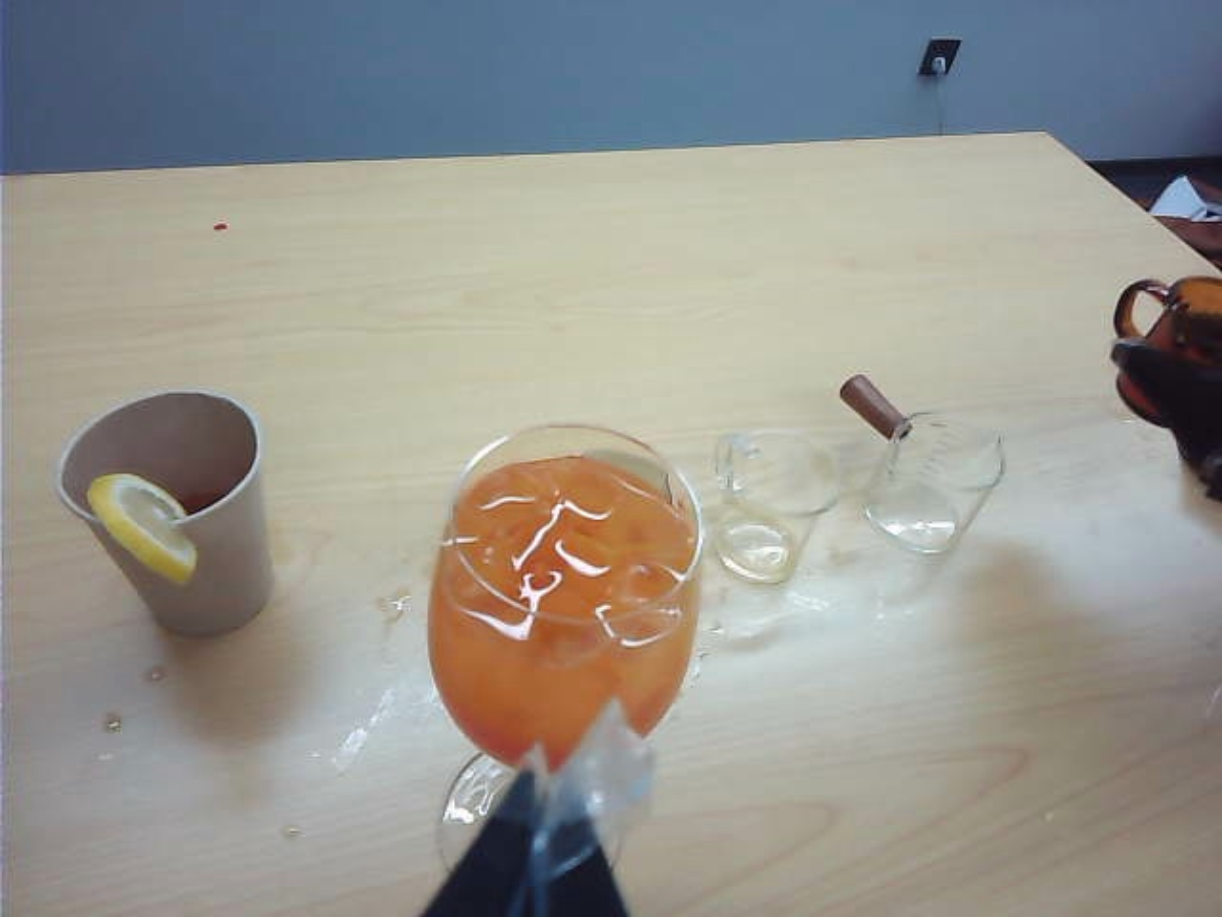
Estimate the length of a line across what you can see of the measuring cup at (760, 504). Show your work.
Actual size ≈ 6.3 cm
Edge pixels: (723, 503), (828, 508)
Apparent size = √((828 − 723)² + (508 − 503)²) = 105 px
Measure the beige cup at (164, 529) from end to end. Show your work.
Actual size ≈ 10.5 cm
Edge pixels: (153, 395), (173, 631)
Apparent size = √((173 − 153)² + (631 − 395)²) = 237 px
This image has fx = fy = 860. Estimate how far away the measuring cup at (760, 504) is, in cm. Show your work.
Distance = focal length × actual size ÷ apparent size = 860 × 6.3 ÷ 105 = 51.6 cm
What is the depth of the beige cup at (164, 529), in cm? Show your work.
Distance = focal length × actual size ÷ apparent size = 860 × 10.5 ÷ 237 = 38.1 cm
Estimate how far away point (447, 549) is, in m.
0.223
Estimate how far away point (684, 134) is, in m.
2.040
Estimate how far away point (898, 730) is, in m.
0.412
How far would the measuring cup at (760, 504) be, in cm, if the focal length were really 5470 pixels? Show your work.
Distance = focal length × actual size ÷ apparent size = 5470 × 6.3 ÷ 105 = 328.2 cm
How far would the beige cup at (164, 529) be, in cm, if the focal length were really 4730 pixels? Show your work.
Distance = focal length × actual size ÷ apparent size = 4730 × 10.5 ÷ 237 = 209.6 cm
